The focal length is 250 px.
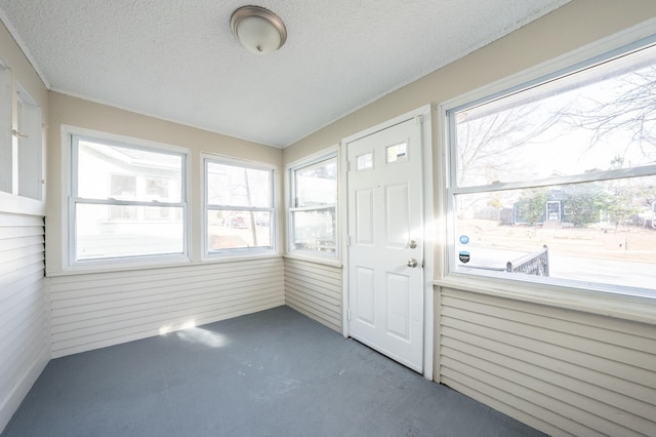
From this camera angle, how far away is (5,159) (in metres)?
1.66

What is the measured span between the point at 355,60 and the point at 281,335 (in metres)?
2.82

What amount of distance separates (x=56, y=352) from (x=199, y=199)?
1949 mm

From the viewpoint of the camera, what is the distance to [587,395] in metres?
1.40

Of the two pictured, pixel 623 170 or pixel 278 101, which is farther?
pixel 278 101

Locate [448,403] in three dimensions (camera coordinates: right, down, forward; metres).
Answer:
(0.86, 1.32, 1.79)

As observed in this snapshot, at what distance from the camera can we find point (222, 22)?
1584 mm

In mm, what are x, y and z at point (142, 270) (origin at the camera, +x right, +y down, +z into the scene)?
(-2060, 576, 2783)

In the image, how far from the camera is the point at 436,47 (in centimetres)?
183

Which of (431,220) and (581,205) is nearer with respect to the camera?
(581,205)

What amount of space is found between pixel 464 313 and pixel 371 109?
2.06 m

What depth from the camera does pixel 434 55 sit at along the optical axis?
1918 millimetres

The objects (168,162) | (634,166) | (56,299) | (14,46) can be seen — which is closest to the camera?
(634,166)

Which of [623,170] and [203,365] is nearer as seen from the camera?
[623,170]

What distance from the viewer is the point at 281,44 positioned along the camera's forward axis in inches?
68.1

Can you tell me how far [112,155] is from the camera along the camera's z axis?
8.91 feet

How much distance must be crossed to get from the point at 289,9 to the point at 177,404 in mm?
2734

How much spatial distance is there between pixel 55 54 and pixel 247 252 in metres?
2.62

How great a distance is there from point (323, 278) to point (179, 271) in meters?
1.75

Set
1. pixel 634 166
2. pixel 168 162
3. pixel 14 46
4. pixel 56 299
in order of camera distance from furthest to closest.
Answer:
pixel 168 162 → pixel 56 299 → pixel 14 46 → pixel 634 166

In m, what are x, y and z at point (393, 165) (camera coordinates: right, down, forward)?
(0.62, -0.50, 2.36)

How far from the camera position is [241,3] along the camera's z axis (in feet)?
4.77

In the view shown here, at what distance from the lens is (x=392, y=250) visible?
238 cm
